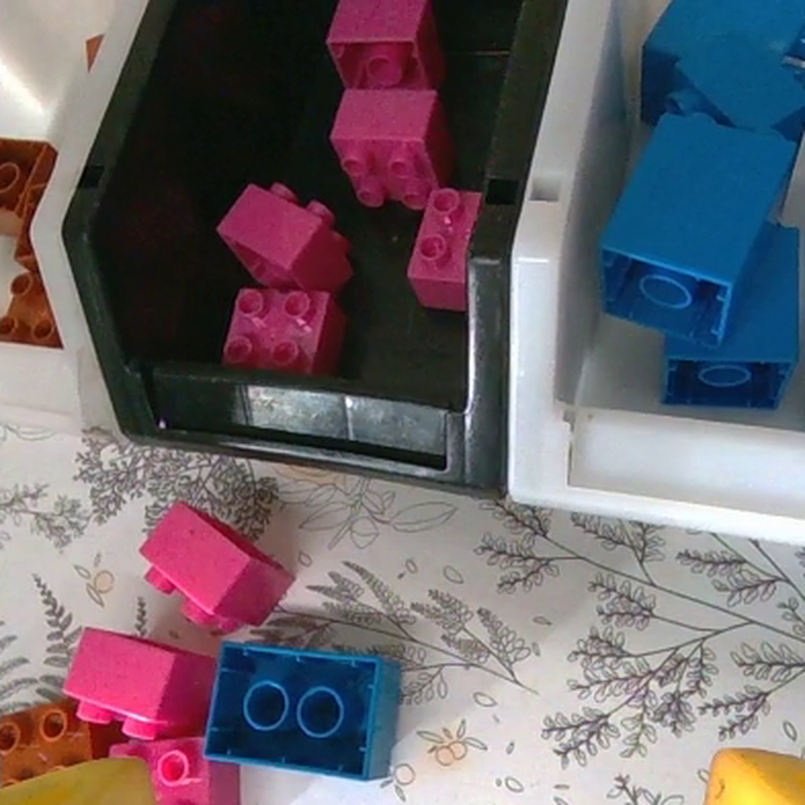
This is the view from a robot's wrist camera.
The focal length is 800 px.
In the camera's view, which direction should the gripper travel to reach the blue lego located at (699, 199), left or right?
Right
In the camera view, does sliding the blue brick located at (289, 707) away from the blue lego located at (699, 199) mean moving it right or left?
Left
